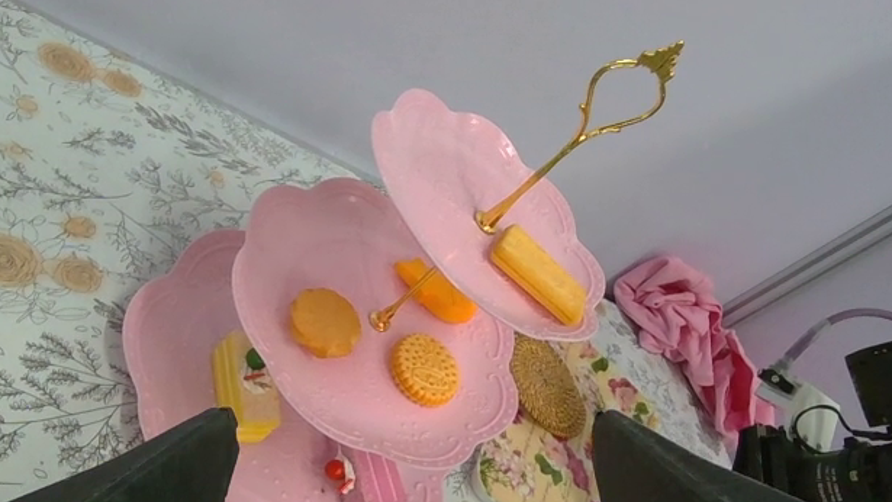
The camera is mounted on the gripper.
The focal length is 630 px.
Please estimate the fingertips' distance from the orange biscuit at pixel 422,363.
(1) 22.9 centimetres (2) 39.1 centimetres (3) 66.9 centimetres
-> (1)
